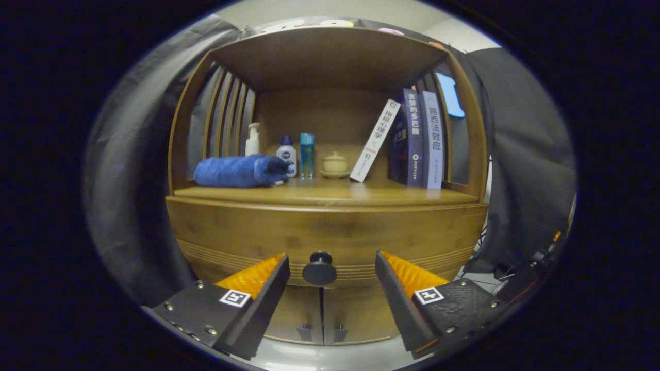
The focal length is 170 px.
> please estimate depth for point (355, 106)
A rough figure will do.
50 cm.
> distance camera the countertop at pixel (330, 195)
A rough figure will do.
23 cm.
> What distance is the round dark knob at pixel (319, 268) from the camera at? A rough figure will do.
16 cm.
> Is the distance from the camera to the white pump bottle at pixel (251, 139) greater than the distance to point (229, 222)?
Yes.
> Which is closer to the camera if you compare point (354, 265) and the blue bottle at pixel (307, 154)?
Point (354, 265).
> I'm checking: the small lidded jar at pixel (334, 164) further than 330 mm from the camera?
Yes.
